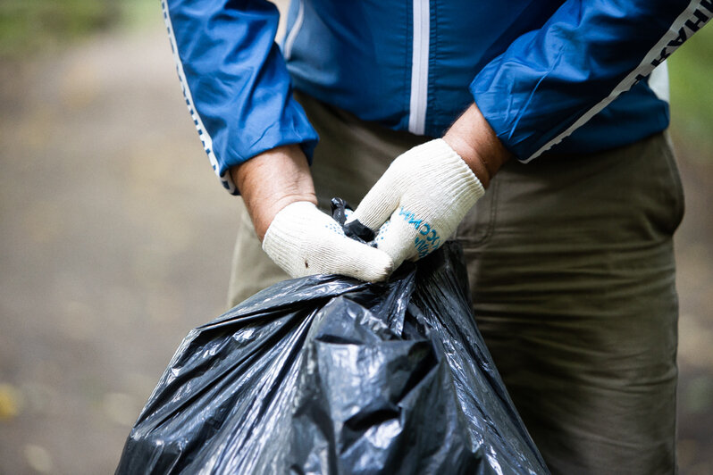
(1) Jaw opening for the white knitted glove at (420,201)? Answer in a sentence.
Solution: From the image, the width of the white knitted glove at (420,201) is estimated at 12 centimeters.
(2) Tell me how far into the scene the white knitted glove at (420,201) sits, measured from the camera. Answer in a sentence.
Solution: The white knitted glove at (420,201) lies at roughly 106 centimeters from the camera.
